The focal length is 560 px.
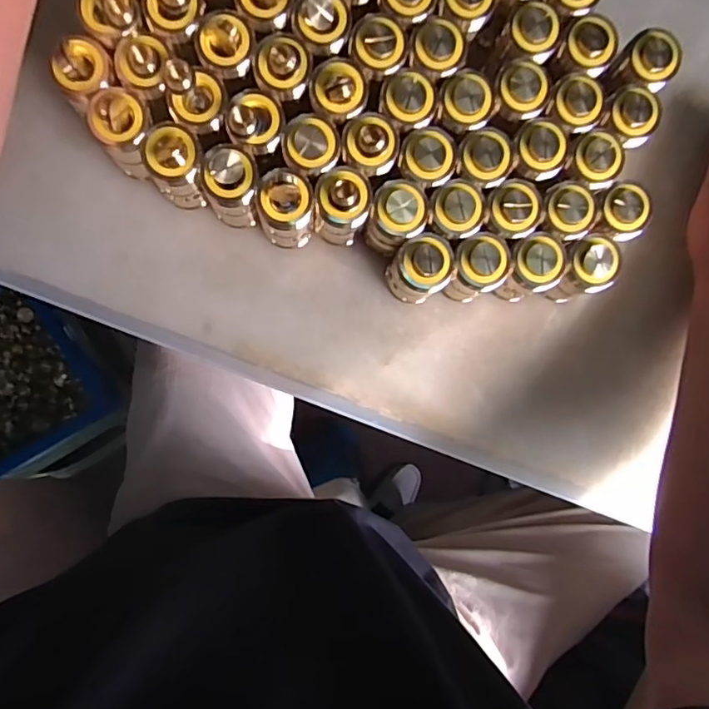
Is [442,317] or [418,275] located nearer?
[418,275]

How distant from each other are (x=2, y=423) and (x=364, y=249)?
2.165ft

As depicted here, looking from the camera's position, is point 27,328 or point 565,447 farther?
point 27,328

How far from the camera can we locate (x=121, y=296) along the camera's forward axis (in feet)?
1.402

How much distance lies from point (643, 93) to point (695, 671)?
0.366 m

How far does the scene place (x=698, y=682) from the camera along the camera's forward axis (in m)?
0.288

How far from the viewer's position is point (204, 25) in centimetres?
37.8

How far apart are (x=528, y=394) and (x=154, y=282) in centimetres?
30.6

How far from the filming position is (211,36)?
378 millimetres

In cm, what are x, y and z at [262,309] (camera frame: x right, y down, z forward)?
(-7.1, -3.4, 43.5)

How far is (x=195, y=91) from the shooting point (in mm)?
383

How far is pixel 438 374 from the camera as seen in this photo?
44.2 centimetres

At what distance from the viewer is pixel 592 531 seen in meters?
0.579

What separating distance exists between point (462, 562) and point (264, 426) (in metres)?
0.270

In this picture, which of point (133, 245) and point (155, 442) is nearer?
point (133, 245)

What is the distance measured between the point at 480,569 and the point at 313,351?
0.335 meters

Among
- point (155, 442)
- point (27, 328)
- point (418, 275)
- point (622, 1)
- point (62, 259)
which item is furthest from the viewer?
point (27, 328)

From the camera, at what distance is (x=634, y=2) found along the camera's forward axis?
18.50 inches

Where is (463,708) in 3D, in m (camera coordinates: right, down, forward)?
(0.059, 0.192, 0.284)

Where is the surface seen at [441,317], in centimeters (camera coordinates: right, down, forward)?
(6.9, -2.8, 44.4)

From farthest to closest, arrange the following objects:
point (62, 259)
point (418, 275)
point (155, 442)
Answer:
point (155, 442) > point (62, 259) > point (418, 275)

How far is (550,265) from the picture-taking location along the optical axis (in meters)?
0.389

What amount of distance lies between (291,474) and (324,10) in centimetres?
44.1
